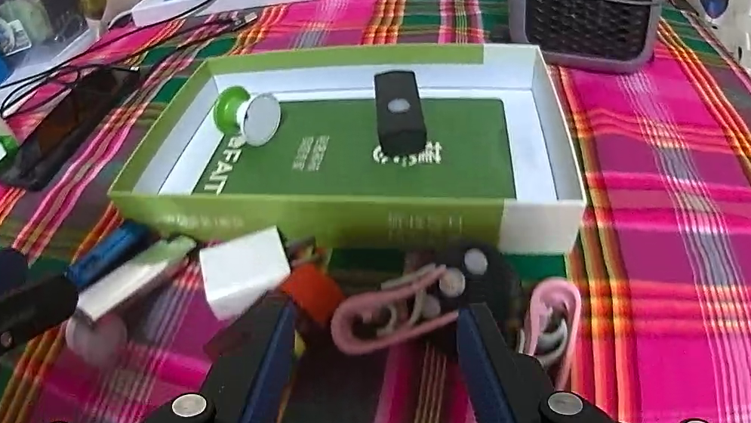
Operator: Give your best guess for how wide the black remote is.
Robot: roughly 1.1 inches
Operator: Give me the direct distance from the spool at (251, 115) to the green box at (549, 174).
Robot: roughly 7.1 inches
